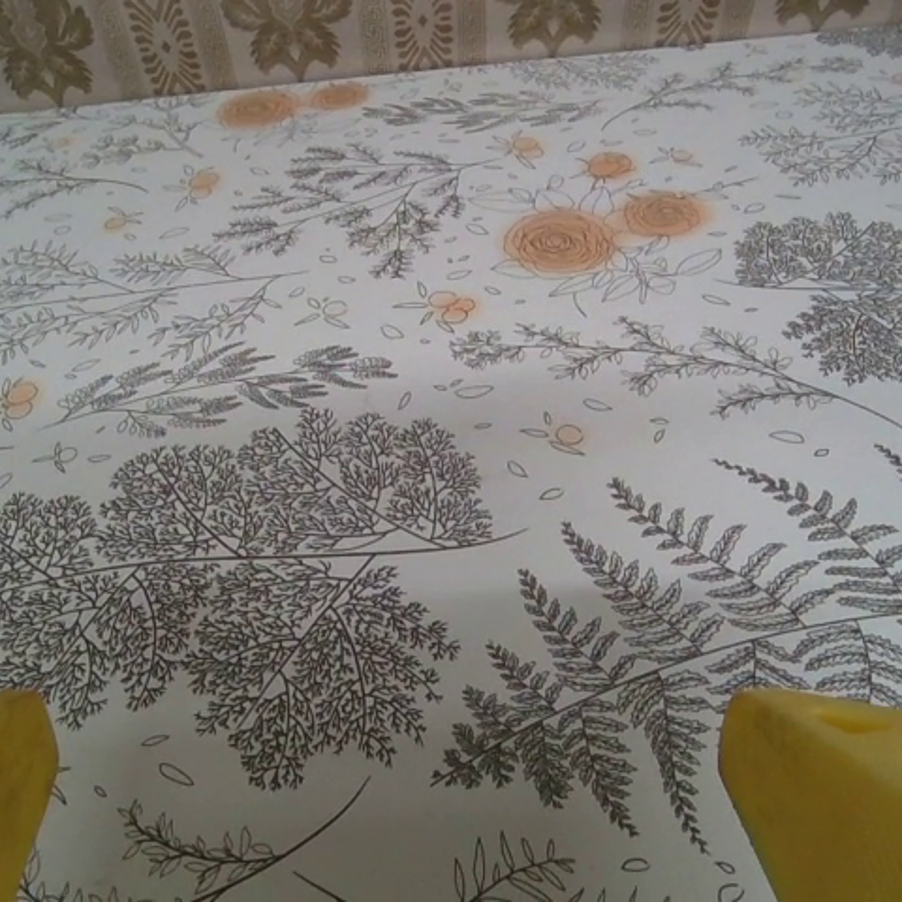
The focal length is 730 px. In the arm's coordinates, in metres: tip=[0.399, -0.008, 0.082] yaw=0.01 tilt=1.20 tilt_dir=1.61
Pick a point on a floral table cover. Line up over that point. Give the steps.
Floral table cover: pixel (386, 442)
Going straight down, the gripper lands at: (440, 856)
Offset right in the image: about -0.012 m
Offset up in the image: about 0.108 m
Image right, in the arm's axes = (cos(yaw), sin(yaw)) = (cos(0.01), sin(0.01)) = (1.000, 0.010)
Image up, in the arm's axes = (-sin(yaw), cos(yaw)) = (-0.010, 1.000)
Move = offset right * image right + offset up * image up = -0.012 * (1.000, 0.010) + 0.108 * (-0.010, 1.000) = (-0.013, 0.108) m
New position = tip + move = (0.399, -0.008) + (-0.013, 0.108) = (0.386, 0.100) m
Distance to move = sqrt((-0.013)^2 + 0.108^2) = 0.109 m
Already lined up (within 0.02 m)? 0.109 >= 0.02, so no
